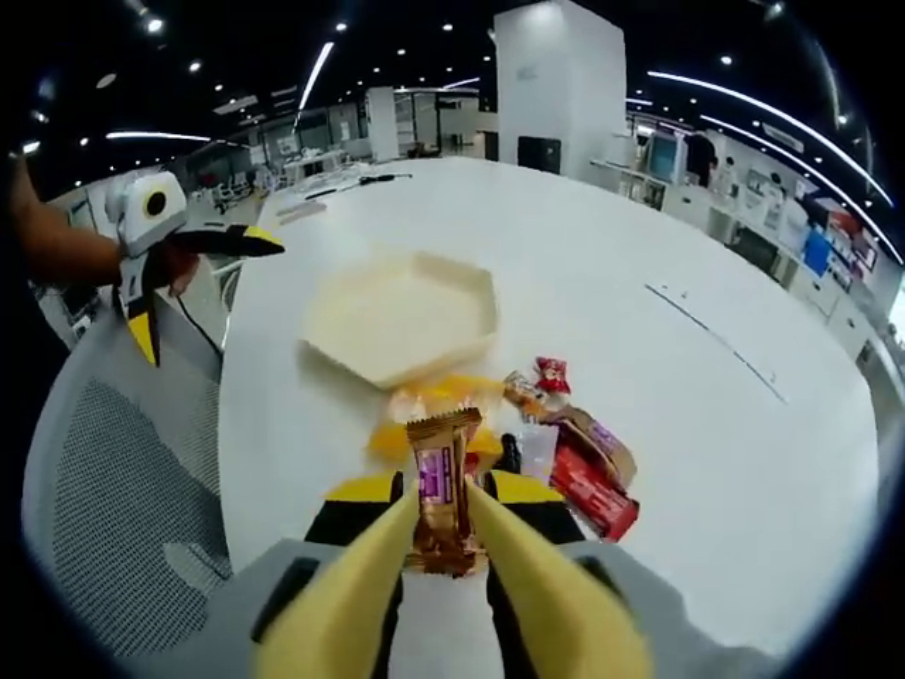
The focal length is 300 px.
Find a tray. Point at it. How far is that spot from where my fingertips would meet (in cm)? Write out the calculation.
Where the fingertips would meet: at (472, 465), depth ≈ 12.8 cm
Tray: at (398, 318), depth ≈ 32.5 cm
Ahead = object depth − fingertip depth = 32.5 − 12.8 = 19.7 cm
Right of the fingertips ≈ -6.6 cm
Down from the fingertips ≈ -8.2 cm
Distance = √(ahead² + right² + down²) = √(19.7² + (-6.6)² + (-8.2)²) = 22.3 cm
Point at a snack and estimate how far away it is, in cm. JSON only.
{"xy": [552, 368], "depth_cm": 25.2}
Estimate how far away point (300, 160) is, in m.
4.211
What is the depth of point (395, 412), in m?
0.214
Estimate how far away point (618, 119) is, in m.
2.120
